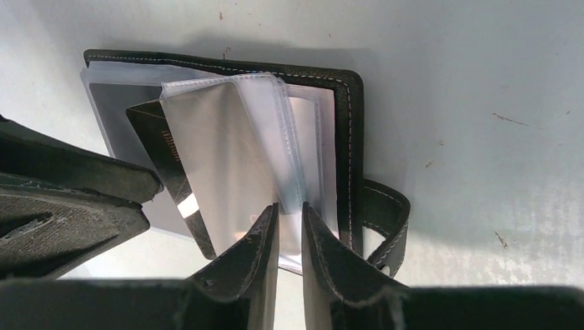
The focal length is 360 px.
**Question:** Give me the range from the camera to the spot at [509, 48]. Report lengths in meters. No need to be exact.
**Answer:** 0.09 meters

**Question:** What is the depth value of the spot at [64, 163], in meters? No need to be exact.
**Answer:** 0.17 meters

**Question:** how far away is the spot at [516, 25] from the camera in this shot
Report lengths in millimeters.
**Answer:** 88 millimeters

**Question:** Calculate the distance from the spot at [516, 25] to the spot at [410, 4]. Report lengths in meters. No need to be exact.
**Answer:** 0.03 meters

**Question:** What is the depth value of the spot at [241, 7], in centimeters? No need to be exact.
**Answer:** 13 centimeters

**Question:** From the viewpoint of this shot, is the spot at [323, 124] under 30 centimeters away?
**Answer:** yes

